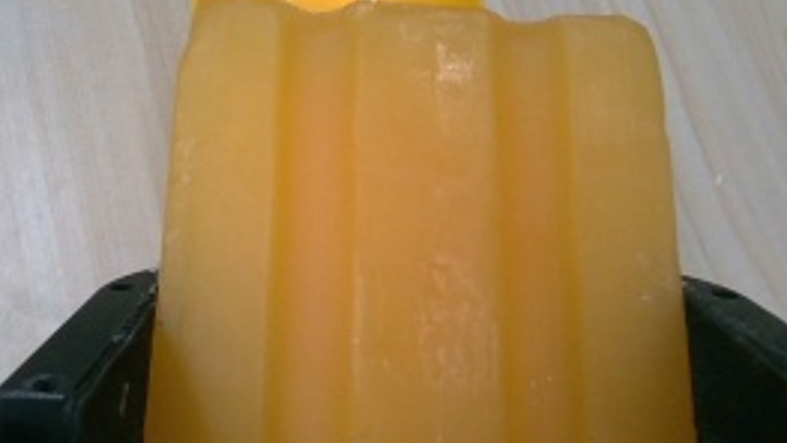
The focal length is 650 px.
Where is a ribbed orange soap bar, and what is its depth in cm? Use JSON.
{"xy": [420, 441], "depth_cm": 7.7}
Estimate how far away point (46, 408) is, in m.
0.062
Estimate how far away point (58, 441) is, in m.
0.063
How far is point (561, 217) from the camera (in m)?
0.083
